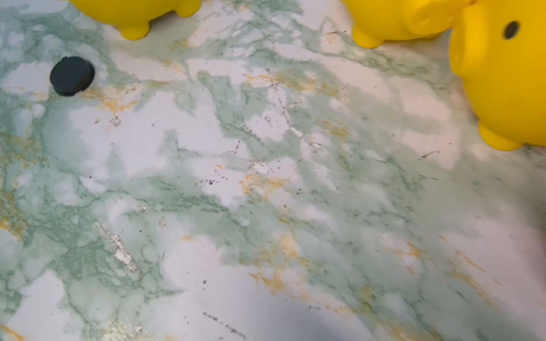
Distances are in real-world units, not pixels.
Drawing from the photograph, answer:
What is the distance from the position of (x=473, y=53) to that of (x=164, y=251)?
0.206 m

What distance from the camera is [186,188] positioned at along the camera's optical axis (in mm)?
216

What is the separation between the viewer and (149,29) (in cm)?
28.2

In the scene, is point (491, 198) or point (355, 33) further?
point (355, 33)

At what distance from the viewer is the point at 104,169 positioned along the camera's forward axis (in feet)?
0.743

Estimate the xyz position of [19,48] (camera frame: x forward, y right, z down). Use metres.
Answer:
(0.286, -0.229, -0.102)

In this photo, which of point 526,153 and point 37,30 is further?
point 37,30

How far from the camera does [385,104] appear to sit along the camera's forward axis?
0.771ft

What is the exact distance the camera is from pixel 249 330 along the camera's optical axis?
17.7 centimetres

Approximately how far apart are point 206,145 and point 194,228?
0.058 meters

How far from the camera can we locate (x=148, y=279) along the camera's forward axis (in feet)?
0.629

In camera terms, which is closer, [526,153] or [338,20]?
[526,153]

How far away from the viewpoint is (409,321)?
17.4 cm

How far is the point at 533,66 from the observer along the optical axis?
15.4cm

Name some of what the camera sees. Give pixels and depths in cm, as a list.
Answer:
- loose black disc (70, 75): 26.1 cm

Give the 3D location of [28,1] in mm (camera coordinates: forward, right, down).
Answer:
(312, -240, -154)

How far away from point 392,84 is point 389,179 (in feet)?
0.240

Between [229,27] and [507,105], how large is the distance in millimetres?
209
